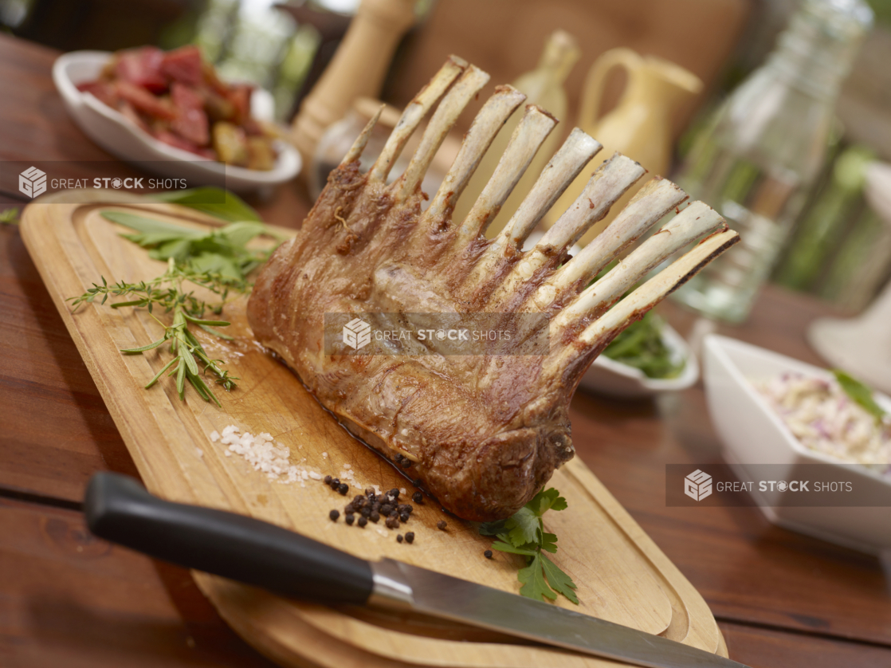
**Question:** I'm wondering whether the roasted meat is less wide than 50 centimetres.
**Answer:** Yep.

**Question:** Can you tell me whether the yellow ceramic bottle near (543, 98) or the roasted meat is closer to the camera?
**Answer:** The roasted meat.

